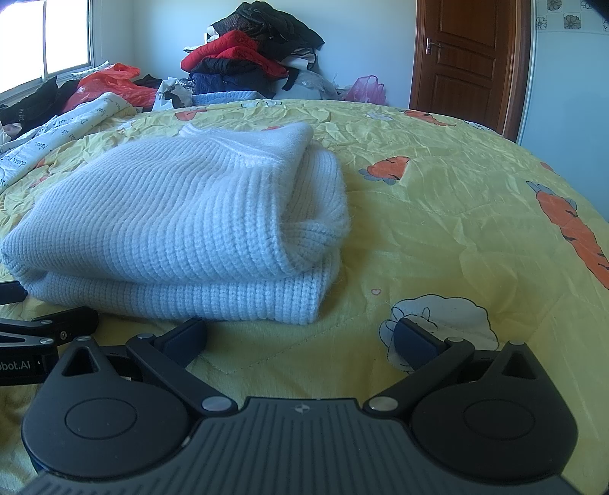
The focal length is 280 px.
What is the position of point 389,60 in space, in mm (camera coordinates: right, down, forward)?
(691, -1519, 1754)

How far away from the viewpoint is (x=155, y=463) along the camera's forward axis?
0.118ft

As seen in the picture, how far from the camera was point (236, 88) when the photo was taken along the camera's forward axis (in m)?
1.404

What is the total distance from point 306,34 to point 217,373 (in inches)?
89.98

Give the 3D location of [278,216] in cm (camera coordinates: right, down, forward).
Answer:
(-0.9, -1.5, 11.0)

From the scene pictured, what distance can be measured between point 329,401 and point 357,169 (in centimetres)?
27.8

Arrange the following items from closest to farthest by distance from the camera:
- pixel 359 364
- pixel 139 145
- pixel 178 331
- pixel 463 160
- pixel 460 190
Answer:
pixel 178 331 → pixel 359 364 → pixel 139 145 → pixel 460 190 → pixel 463 160

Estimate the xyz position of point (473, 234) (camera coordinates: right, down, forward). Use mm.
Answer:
(142, -17, 203)

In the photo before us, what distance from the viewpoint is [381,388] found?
0.385 ft

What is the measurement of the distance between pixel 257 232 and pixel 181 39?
2780 mm

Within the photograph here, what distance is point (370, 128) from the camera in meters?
0.441

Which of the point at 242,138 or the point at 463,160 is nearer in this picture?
the point at 242,138

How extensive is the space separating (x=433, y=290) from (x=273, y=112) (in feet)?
1.623

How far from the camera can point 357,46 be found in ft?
5.690

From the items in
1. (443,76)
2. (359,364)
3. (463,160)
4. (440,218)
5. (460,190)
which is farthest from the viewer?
(443,76)

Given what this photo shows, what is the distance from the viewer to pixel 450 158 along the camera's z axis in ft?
1.129

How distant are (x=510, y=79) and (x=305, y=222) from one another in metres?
2.637

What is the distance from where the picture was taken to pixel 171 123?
0.499m

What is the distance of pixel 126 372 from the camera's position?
0.074 meters

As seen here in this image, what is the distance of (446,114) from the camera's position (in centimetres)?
188.5

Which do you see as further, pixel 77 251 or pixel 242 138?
pixel 242 138

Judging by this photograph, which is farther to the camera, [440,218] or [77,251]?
[440,218]

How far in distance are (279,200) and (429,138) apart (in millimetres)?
428
